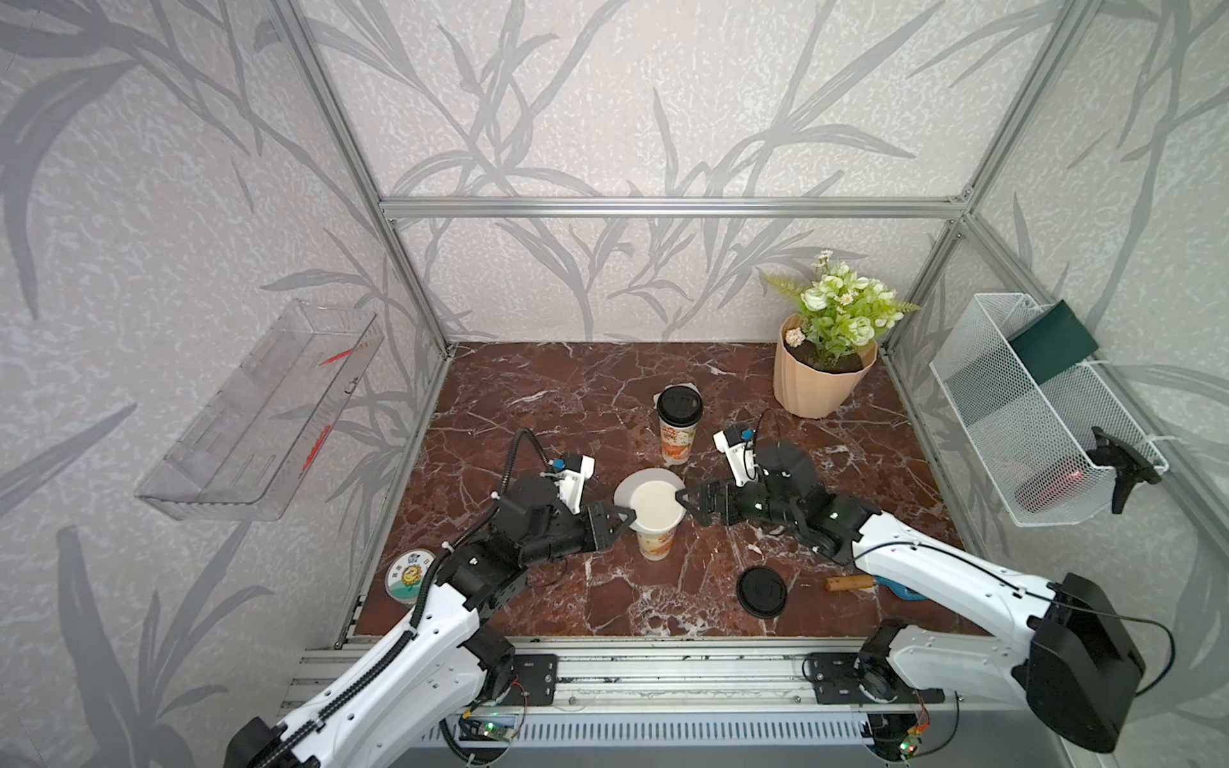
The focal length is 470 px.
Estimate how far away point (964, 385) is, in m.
0.906
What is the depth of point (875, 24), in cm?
74.8
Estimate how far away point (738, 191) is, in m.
0.958
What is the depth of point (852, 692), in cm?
73.8
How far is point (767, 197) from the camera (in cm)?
96.9
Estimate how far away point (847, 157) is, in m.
0.908
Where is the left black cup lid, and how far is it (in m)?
(677, 406), 0.881 m
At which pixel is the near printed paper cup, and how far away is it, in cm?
(678, 441), 91.9 cm
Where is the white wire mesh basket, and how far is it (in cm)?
(1070, 440), 61.0 cm
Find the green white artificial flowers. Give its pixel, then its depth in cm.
(841, 311), 85.5 cm
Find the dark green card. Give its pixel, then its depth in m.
(1048, 347), 0.733 m
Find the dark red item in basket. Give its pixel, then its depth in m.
(1059, 477), 0.627 m
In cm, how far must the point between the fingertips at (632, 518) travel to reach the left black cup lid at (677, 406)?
23.3
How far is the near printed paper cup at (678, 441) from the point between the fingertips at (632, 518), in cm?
21.8
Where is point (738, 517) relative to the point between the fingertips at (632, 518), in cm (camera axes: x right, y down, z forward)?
16.1, -1.0, -3.1
